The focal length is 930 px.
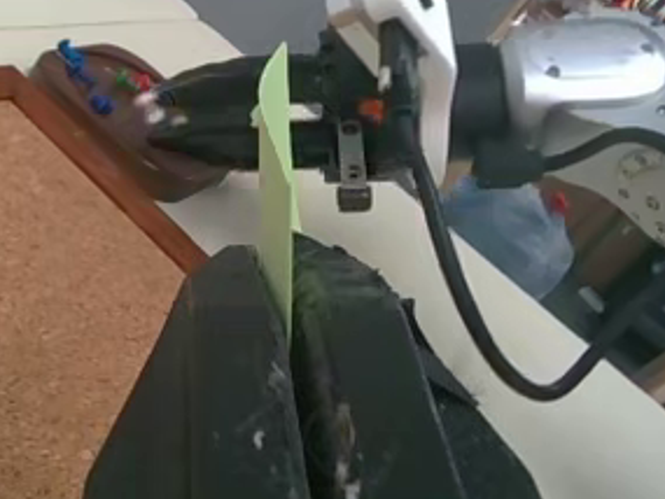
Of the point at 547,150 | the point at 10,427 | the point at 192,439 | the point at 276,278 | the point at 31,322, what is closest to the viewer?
the point at 192,439

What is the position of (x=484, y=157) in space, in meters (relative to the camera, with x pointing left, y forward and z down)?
(-0.056, 0.357, -0.035)

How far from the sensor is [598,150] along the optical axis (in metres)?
0.337

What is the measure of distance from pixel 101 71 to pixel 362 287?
0.347 meters

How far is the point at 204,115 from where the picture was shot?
35.2cm

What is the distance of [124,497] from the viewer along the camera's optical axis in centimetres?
6.5

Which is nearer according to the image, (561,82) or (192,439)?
(192,439)

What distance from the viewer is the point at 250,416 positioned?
66 mm

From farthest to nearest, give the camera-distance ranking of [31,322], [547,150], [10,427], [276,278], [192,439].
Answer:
1. [547,150]
2. [31,322]
3. [10,427]
4. [276,278]
5. [192,439]

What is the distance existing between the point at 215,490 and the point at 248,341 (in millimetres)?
15

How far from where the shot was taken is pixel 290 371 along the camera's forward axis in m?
0.073

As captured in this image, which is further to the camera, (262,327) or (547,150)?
(547,150)

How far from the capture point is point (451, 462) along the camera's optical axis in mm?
65

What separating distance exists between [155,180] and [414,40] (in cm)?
12.4

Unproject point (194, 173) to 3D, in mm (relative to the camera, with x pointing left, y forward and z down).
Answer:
(56, 372, -31)

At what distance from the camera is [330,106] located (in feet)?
1.099

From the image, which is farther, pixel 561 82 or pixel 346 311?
pixel 561 82

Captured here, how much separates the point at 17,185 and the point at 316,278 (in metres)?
0.233

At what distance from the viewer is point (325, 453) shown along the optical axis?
65 millimetres

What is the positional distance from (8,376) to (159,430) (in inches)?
6.68

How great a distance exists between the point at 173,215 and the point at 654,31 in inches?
7.61

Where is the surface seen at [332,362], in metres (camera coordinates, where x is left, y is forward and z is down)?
(0.000, 0.070, 0.008)

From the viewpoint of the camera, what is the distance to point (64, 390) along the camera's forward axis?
9.21 inches
